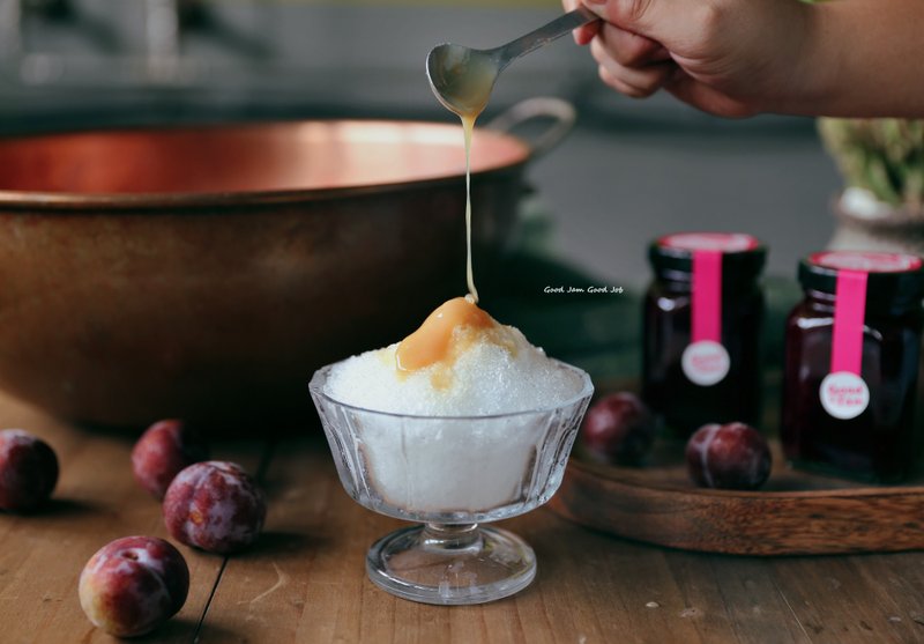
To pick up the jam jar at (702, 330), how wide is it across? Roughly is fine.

5 cm.

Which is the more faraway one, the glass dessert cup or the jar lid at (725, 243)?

The jar lid.

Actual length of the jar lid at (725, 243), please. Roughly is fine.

5 cm.

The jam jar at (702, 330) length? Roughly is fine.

9 cm.

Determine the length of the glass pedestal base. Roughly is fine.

6 cm.

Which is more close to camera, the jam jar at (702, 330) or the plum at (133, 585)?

The plum.

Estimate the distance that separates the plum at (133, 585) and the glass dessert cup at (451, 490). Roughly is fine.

12 cm.

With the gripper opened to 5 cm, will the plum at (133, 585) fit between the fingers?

Yes.

